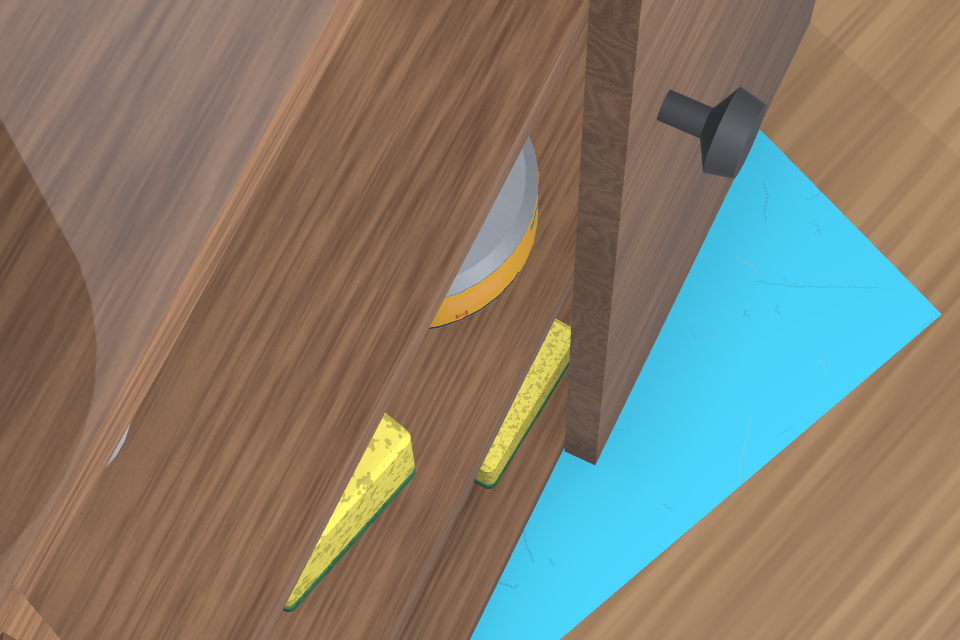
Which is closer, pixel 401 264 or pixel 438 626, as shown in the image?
pixel 401 264

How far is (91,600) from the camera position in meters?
0.56

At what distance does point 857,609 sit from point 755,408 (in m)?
0.09

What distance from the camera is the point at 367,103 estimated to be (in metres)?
0.61

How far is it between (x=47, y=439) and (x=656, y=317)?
1.983 ft

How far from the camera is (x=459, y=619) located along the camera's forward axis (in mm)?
954

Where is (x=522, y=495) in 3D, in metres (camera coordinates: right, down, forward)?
(0.017, 0.071, 0.970)

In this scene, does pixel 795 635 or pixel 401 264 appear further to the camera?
pixel 795 635

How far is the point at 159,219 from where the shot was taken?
1.275ft

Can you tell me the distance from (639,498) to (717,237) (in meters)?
0.12

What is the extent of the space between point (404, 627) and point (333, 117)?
0.39m

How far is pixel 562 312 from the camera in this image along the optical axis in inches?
39.23

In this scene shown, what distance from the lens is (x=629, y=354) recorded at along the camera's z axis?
0.93 metres

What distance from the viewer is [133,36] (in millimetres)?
400

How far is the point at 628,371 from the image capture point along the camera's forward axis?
95.1 centimetres

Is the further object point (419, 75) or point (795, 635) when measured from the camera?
point (795, 635)

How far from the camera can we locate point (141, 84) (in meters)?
0.40

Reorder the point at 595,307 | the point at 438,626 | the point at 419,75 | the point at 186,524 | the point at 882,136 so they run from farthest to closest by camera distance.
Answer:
the point at 882,136, the point at 438,626, the point at 595,307, the point at 419,75, the point at 186,524

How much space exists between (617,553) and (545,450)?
5.1 centimetres

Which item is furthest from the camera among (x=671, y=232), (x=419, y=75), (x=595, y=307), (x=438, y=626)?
(x=438, y=626)

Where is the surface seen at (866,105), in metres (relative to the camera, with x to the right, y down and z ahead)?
(0.167, -0.093, 1.041)

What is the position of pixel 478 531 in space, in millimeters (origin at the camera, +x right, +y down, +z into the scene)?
(-1, 85, 966)

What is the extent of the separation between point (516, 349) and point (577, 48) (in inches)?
4.36
